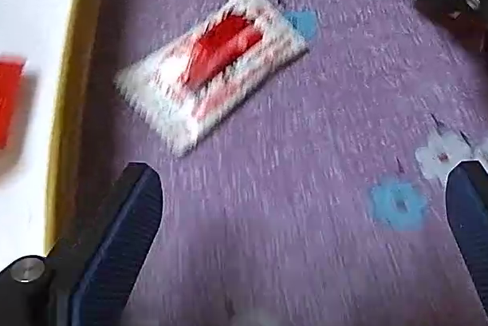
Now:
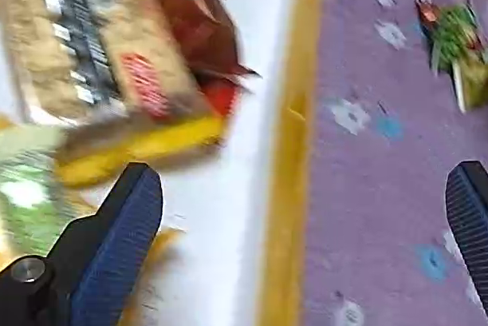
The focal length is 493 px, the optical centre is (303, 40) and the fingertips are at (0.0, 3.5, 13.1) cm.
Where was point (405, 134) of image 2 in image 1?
[324, 27]
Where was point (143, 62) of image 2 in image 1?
out of view
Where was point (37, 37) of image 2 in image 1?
out of view
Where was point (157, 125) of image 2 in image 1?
out of view
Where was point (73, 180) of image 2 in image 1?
out of view
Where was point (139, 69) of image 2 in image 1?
out of view
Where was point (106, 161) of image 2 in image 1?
out of view
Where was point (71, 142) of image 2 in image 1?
out of view
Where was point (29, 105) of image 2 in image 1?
out of view
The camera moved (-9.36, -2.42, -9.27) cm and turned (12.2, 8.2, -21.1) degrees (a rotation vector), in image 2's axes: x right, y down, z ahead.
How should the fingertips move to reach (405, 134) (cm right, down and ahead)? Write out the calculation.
In image 1: (324, 27)
Lens distortion: small
Without the rotation = (324, 27) rotated by (-12.2, -8.2, 21.1) degrees = (238, 127)
Shift in x = 238 - 405 = -167 px
Pixels from centre = 238 - 303 = -65 px
Depth = (focal length * move right - pixels from centre * move ahead) / shift = (493 * (-9.36) - (-65) * (-9.27)) / (-167) = (-4614.48 - 602.55) / (-167) = -5217.03 / (-167) = 31.2 cm
Right of the camera: about 6.7 cm
Down from the camera: about 6.2 cm
Offset = (right, down, depth) - fingertips = (6.7, 6.2, 31.2) - (0.0, 3.5, 13.1) = (6.7, 2.7, 18.1) cm
Between the fingers? no
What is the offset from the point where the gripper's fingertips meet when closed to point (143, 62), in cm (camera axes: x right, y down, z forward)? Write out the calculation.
In image 1: out of view, so can't triangulate
Depth by eye: about 18.5 cm
Right of the camera: about -6.2 cm
Down from the camera: about 0.9 cm
Offset = (right, down, depth) - fingertips = (-6.2, 0.9, 18.5) - (0.0, 3.5, 13.1) = (-6.2, -2.6, 5.4) cm
Between the fingers? no
